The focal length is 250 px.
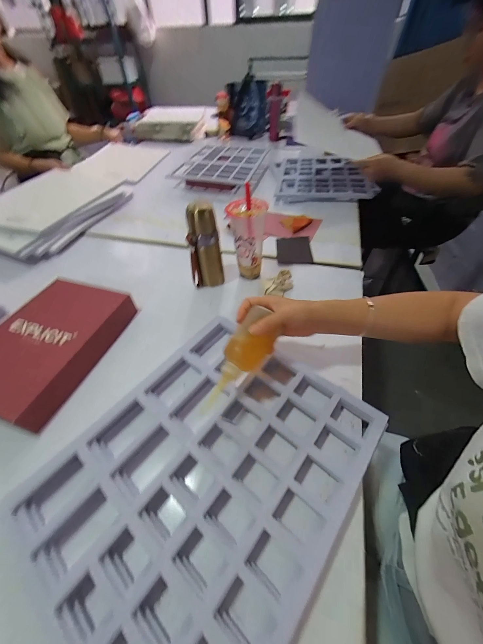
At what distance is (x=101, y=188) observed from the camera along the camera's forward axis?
4.120 feet

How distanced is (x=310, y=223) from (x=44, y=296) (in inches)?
30.24

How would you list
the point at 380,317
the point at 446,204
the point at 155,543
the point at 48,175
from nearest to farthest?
the point at 155,543
the point at 380,317
the point at 446,204
the point at 48,175

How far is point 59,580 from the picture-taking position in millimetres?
287

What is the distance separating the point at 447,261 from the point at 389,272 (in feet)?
0.900

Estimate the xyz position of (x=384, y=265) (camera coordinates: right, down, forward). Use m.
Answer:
(0.838, -0.332, 1.475)

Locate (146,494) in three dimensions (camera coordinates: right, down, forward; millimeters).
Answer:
(-123, 224, 325)

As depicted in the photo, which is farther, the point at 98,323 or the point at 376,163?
the point at 376,163

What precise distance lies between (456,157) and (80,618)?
1312 mm

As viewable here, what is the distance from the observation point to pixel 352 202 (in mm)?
906

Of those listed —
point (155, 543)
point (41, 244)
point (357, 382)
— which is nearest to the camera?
point (155, 543)

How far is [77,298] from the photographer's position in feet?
1.876

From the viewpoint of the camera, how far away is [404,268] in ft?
4.887

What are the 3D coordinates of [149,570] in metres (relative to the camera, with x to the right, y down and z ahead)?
(-0.100, 0.270, 0.273)

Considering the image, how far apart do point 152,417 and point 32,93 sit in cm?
178.7

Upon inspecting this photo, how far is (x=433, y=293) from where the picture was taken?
37.7 cm

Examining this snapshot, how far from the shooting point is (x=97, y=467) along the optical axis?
34.3 centimetres

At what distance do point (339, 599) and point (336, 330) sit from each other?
406mm

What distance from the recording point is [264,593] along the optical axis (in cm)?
25.8

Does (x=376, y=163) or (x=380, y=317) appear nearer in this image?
(x=380, y=317)

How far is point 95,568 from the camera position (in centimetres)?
27.6

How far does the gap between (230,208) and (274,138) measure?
133.4 cm

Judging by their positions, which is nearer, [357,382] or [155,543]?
[155,543]
